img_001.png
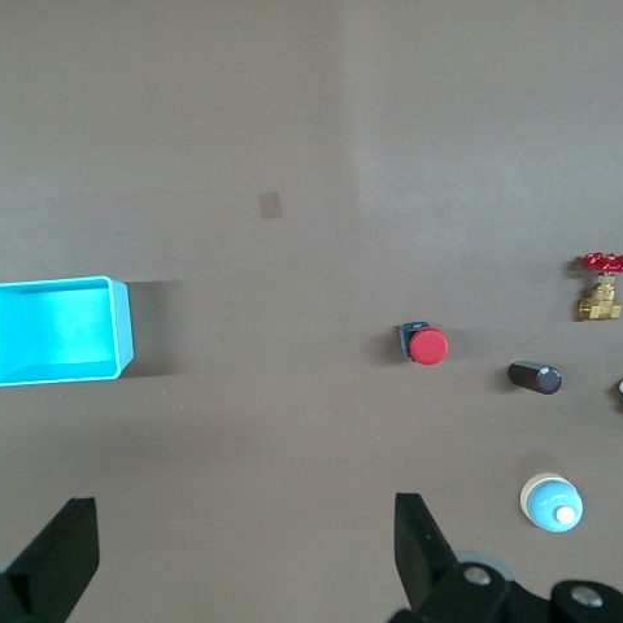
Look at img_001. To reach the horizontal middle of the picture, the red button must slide left.
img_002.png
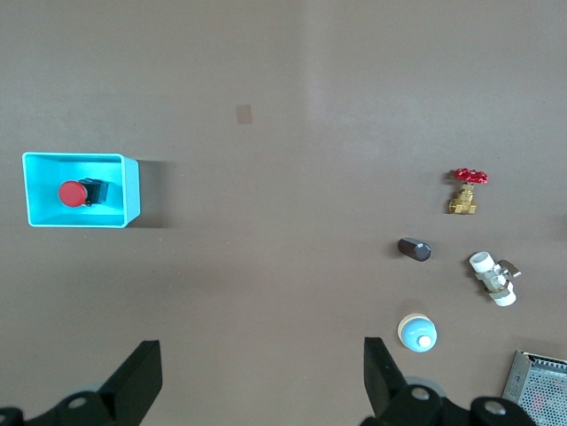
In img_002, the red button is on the left.
